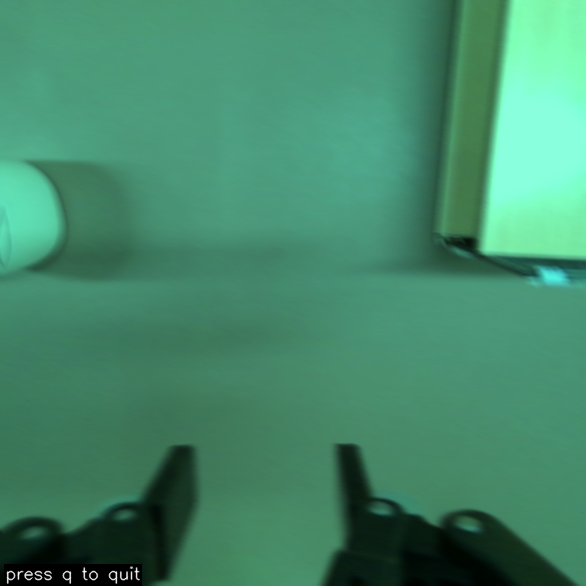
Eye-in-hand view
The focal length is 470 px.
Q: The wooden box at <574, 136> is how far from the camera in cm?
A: 36.9 cm
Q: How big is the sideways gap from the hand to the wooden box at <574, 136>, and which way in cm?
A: 22.7 cm right
